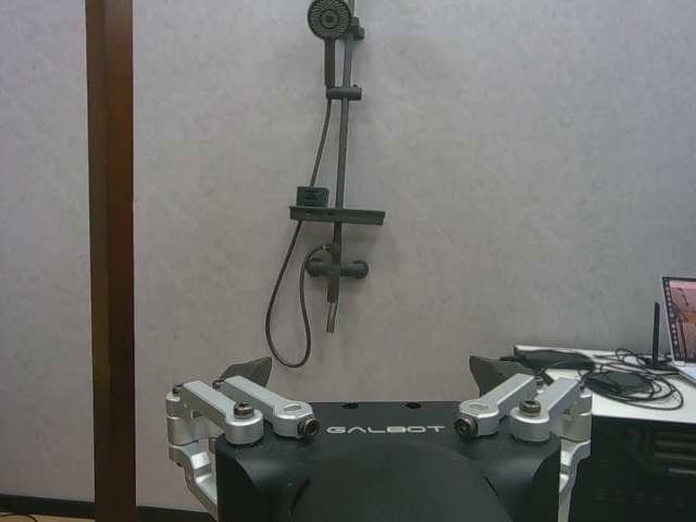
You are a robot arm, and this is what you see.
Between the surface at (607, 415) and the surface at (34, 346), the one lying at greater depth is the surface at (34, 346).
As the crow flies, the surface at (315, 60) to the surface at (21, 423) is 1.6 metres.
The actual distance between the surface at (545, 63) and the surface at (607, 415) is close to 1.0 metres.
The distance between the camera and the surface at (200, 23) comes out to 1.3 metres.
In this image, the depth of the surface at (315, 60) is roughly 1.3 metres.
